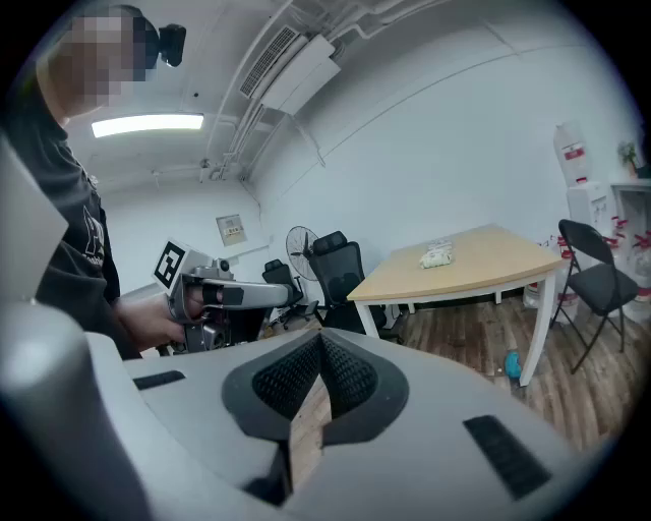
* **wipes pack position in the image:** 439,256
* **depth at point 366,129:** 1.38 meters
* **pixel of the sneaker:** No sneaker visible
